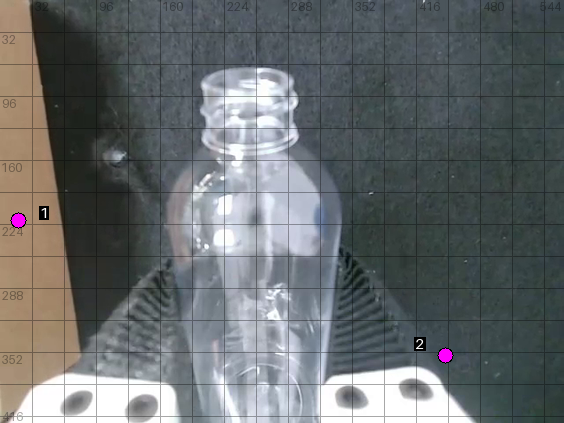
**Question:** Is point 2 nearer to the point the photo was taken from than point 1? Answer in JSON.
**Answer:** {"result": false}

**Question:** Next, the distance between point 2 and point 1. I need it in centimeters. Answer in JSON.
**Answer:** {"result_cm": 16}

